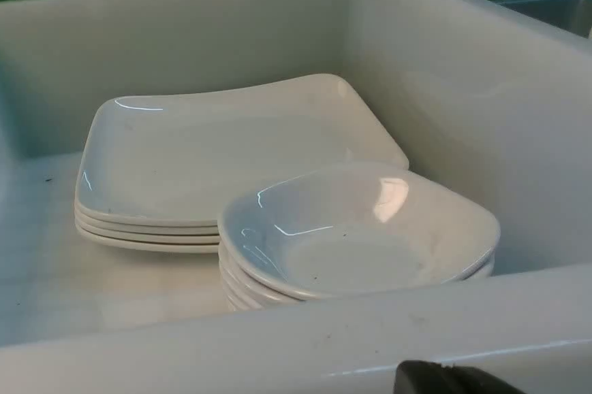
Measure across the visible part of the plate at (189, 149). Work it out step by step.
True span: about 22.7 cm
Edges: (79, 171), (390, 135)
Span in the image = sqrt((390 - 79)^2 + (171 - 135)^2) = 313 px
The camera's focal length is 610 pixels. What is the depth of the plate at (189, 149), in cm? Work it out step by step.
Distance from the camera = focal length * true span / span in the image = 610 * 22.7 / 313 = 44.2 cm
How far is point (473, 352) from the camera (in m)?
0.141
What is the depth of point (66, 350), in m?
0.149
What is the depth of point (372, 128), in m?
0.471
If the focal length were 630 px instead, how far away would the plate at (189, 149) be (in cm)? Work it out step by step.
Distance from the camera = focal length * true span / span in the image = 630 * 22.7 / 313 = 45.7 cm
